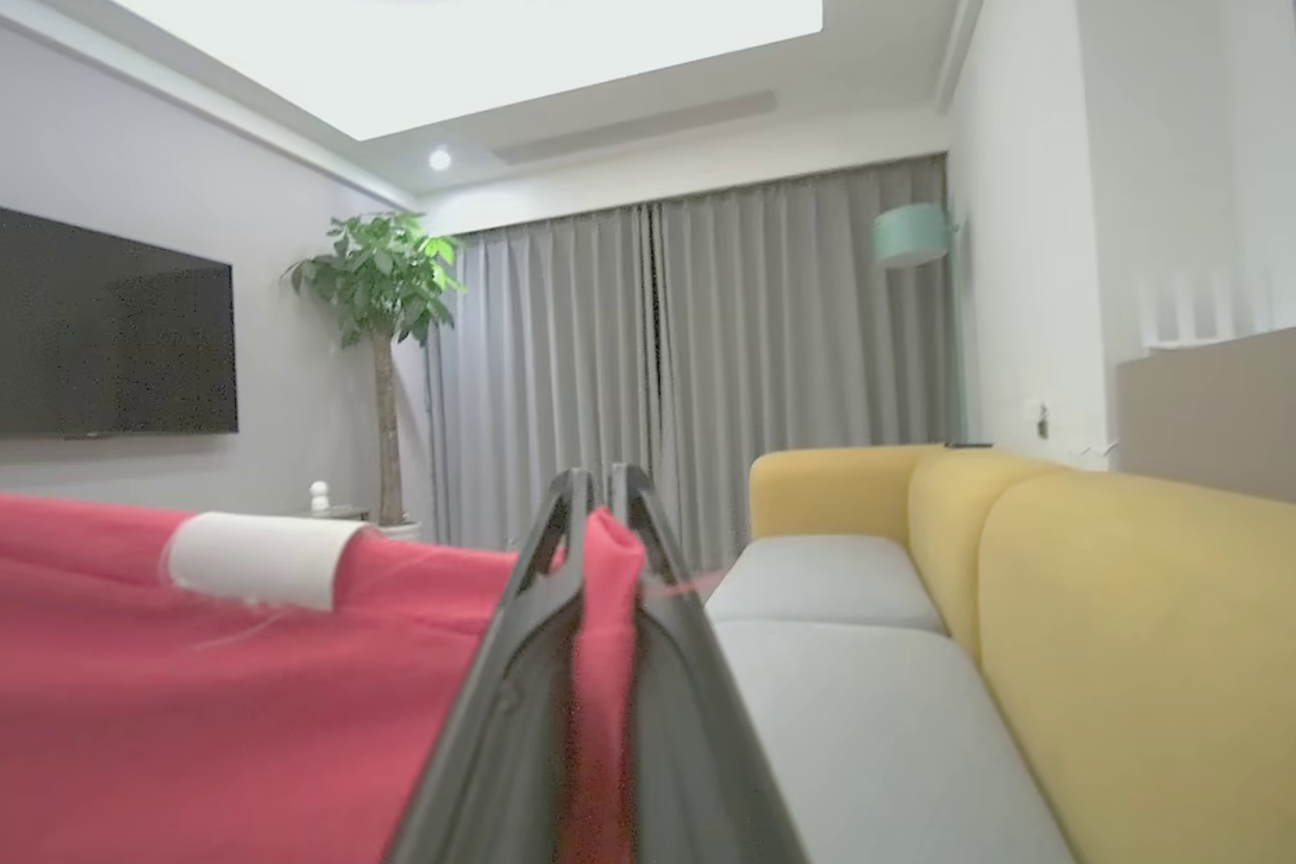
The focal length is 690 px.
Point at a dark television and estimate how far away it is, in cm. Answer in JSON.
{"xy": [42, 325], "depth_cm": 214.0}
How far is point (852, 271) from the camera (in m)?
3.467
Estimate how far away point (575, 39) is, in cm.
289.9
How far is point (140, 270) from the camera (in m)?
2.464
